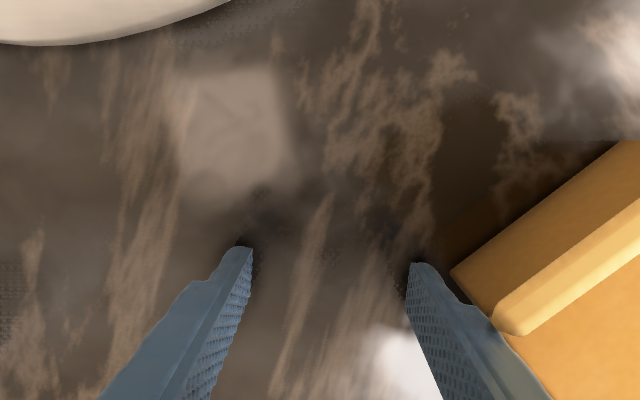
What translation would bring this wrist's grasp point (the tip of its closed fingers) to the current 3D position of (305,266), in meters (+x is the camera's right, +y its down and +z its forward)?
(-0.012, -0.005, 0.004)

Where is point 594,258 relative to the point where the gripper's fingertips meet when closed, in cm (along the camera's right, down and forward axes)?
(3.6, -2.9, -14.1)

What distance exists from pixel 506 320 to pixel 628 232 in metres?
0.022

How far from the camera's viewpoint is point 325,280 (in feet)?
0.688

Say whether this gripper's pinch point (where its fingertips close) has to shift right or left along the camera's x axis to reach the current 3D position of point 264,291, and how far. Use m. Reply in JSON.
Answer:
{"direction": "left", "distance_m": 0.032}

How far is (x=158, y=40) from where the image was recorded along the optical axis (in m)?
0.191

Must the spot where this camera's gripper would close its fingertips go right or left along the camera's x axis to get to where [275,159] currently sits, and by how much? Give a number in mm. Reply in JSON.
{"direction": "left", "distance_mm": 25}

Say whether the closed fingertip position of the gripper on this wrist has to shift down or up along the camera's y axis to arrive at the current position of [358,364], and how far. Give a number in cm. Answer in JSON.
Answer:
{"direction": "down", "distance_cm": 4.5}

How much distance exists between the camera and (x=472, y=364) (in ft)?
0.395

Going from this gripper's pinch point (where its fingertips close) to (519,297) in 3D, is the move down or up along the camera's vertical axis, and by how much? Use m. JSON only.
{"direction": "up", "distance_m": 0.022}

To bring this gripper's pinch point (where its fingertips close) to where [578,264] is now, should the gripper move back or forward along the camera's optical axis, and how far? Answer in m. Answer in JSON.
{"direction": "back", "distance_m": 0.141}

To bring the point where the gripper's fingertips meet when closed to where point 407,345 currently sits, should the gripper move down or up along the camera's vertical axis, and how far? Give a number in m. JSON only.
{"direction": "down", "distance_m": 0.035}

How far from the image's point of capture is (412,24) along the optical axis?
0.622 feet

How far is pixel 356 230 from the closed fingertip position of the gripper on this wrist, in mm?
26

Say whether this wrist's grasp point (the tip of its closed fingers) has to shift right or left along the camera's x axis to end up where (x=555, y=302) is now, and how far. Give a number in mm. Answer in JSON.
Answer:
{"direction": "right", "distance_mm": 30}

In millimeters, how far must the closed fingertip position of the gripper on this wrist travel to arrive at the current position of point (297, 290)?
18

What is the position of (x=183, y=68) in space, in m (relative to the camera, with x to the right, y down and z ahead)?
(-0.061, -0.059, 0.193)

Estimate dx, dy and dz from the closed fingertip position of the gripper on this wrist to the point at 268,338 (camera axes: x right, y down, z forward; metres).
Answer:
(-0.030, 0.032, 0.010)
